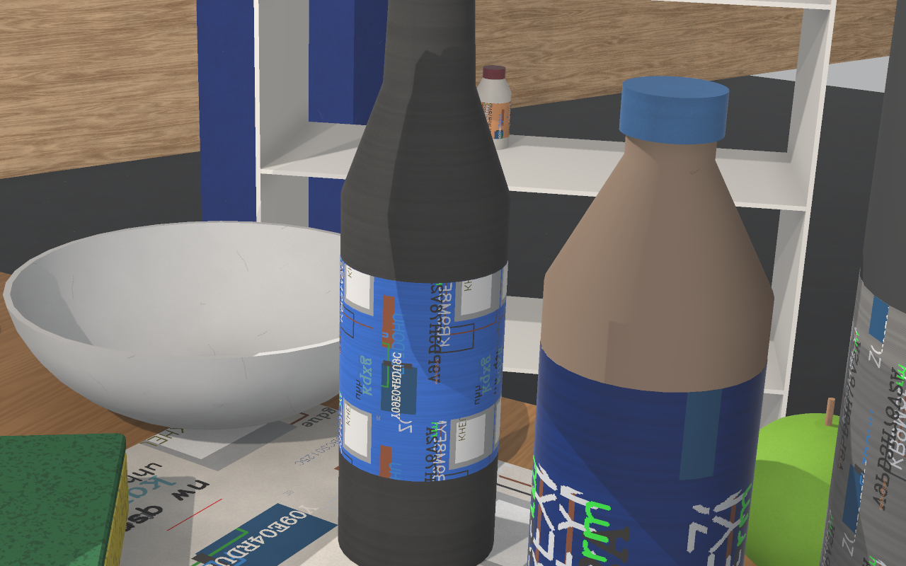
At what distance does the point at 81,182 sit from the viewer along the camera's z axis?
132.83 inches

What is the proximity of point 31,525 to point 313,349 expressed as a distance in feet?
0.468

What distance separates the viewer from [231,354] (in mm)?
709

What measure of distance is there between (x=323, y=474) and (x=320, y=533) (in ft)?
0.161

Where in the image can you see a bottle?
(652, 353)

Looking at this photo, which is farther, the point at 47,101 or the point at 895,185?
the point at 47,101

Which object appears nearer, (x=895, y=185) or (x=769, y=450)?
(x=895, y=185)

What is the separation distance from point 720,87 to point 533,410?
0.289m

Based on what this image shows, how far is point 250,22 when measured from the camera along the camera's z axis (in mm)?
2693

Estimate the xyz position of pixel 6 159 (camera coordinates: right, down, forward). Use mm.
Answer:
(-1053, -291, 3377)

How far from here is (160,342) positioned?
710 mm

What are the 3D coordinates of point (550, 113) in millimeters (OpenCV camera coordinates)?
(288, -502, 4244)

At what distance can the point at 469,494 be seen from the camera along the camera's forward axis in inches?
20.49

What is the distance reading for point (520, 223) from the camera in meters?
3.186

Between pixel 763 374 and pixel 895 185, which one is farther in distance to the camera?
pixel 763 374

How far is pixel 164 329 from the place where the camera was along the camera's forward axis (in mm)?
716

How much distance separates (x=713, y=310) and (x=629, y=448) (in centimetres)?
4.7

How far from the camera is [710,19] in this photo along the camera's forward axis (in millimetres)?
4713
